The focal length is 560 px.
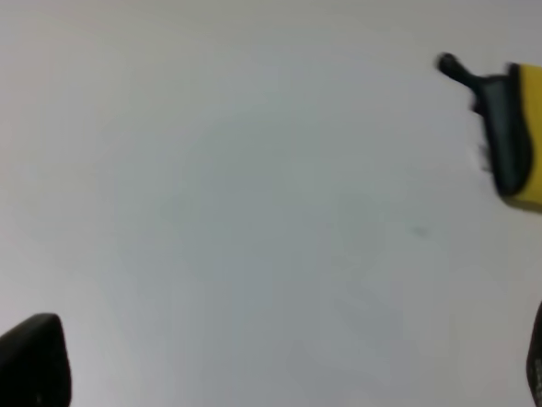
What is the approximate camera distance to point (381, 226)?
414 mm

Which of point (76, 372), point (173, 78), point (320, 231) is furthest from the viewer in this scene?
point (173, 78)

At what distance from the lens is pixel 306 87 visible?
1.576ft

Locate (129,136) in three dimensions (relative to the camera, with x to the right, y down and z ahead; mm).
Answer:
(-109, -52, 434)

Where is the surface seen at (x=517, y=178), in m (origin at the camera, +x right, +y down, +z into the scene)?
(0.188, -0.019, 0.430)

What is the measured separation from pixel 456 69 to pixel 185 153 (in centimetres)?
26.0

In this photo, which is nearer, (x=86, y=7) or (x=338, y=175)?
(x=338, y=175)

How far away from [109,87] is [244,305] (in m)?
0.22

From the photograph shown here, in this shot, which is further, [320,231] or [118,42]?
[118,42]

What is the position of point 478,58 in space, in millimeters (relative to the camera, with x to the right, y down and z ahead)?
(192, -134, 521)

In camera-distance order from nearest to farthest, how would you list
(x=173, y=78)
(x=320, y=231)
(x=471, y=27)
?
(x=320, y=231), (x=173, y=78), (x=471, y=27)

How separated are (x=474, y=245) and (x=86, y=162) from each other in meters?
0.29

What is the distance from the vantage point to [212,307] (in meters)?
0.37

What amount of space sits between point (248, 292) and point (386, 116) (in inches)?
7.82

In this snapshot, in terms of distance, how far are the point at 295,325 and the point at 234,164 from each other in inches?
5.31

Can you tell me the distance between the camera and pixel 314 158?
1.445 feet

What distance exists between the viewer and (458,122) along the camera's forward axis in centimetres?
47.7

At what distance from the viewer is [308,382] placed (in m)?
0.35

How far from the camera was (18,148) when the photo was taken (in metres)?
0.42

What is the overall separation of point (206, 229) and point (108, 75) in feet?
0.55

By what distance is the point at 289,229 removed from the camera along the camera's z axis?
404 millimetres

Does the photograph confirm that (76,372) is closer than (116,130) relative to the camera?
Yes

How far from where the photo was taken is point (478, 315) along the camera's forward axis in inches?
15.14
